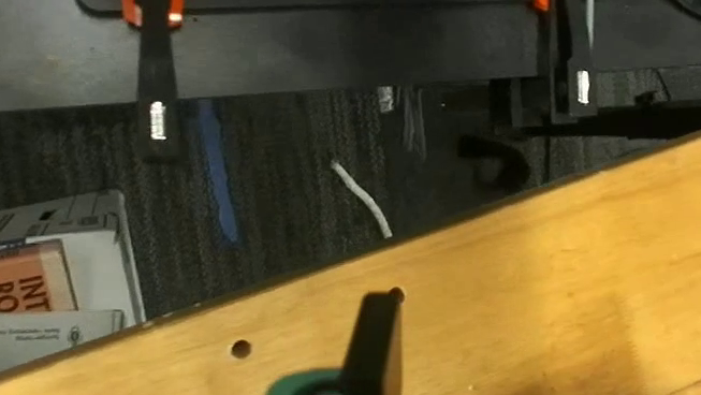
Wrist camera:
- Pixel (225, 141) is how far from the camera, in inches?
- 49.1 in
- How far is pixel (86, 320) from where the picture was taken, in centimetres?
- 88.2 cm
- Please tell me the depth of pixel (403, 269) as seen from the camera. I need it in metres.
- 0.408 m
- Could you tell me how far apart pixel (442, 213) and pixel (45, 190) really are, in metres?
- 0.599 m
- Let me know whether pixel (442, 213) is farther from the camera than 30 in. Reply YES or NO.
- YES
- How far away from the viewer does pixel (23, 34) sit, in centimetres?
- 43.3 cm
